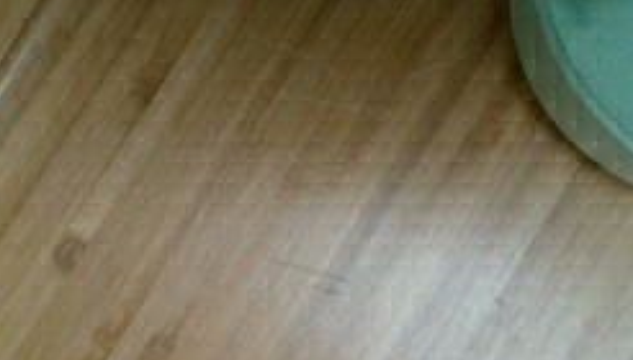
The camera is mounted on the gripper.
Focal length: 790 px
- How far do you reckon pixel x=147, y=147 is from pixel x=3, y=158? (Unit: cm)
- approx 4.2cm
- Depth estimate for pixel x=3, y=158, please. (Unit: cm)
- About 22.6cm from the camera.
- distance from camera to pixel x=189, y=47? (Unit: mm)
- 224mm or so.
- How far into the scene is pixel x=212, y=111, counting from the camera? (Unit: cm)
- 22.3cm.
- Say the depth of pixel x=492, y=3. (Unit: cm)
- Pixel x=492, y=3 sits about 21.9cm away.
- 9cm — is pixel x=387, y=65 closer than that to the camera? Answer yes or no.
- no
